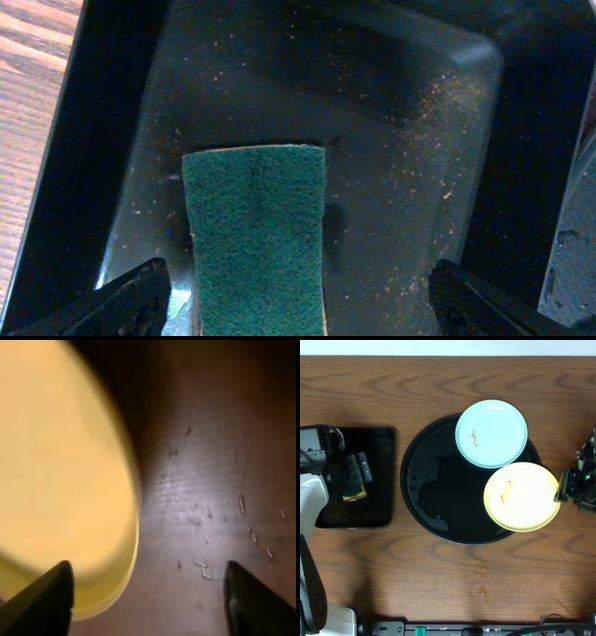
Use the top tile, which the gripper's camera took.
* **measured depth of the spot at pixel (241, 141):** 14 cm
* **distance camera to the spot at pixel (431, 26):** 15 cm
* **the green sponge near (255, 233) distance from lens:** 13 cm
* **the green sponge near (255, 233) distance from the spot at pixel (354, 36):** 11 cm
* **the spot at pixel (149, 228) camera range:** 14 cm
